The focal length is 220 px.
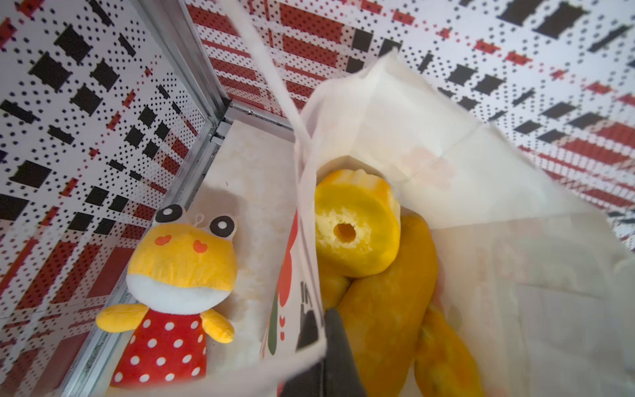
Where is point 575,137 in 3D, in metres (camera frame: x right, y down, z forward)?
(0.293, -0.065, 0.257)

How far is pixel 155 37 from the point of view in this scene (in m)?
0.261

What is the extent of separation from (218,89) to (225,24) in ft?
0.453

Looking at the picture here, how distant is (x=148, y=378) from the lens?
22.7 centimetres

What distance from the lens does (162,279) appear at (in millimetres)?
229

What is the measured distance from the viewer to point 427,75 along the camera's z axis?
0.810ft

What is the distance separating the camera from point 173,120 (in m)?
0.342

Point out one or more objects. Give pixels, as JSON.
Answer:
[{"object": "ring cake", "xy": [357, 223]}]

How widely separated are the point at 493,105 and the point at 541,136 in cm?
8.0

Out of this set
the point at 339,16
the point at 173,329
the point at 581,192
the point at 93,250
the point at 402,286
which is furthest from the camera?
the point at 581,192

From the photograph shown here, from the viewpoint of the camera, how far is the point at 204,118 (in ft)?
1.284

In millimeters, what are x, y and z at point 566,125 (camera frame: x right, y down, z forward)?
(273, -74, 248)

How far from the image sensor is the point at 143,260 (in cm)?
23.3

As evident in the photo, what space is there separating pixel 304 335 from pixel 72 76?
29.7 cm

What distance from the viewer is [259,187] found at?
350mm

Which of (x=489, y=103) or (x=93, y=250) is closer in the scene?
(x=489, y=103)

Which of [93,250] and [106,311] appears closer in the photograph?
[106,311]

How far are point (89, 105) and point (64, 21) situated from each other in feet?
0.218
